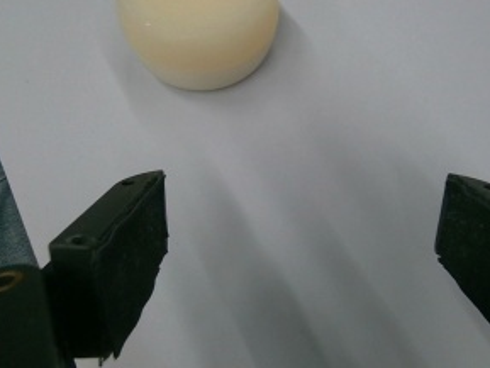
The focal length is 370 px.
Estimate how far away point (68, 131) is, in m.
0.158
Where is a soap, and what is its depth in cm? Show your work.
Position in the image: (197, 7)
Edges: (121, 25), (277, 25)
Size in the image = 277 - 121 = 156 px
Real size: about 6.1 cm
Distance from the camera = focal length * real size / size in the image = 370 * 6.1 / 156 = 14.5 cm
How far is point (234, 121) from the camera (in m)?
0.157
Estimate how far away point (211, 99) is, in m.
0.162
